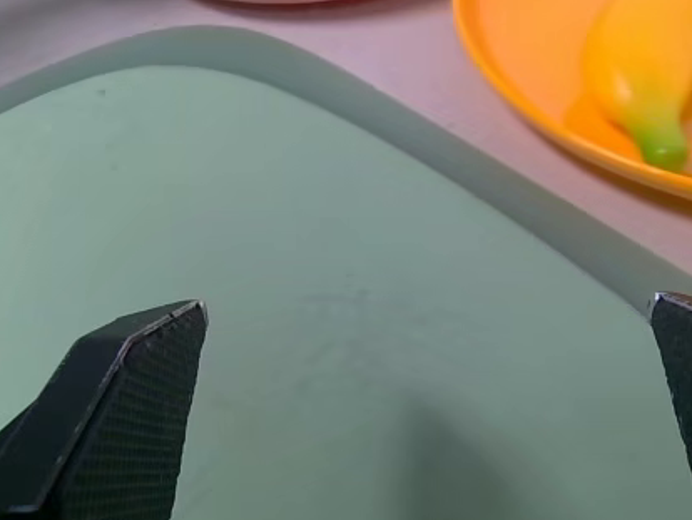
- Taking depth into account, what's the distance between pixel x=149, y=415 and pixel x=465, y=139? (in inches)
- roughly 6.0 in
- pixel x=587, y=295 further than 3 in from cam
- Yes
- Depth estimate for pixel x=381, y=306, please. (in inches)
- 6.8 in.
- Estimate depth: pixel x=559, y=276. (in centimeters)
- About 16.7 cm.
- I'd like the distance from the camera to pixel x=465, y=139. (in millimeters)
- 207 mm or so.
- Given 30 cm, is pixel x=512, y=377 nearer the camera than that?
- Yes
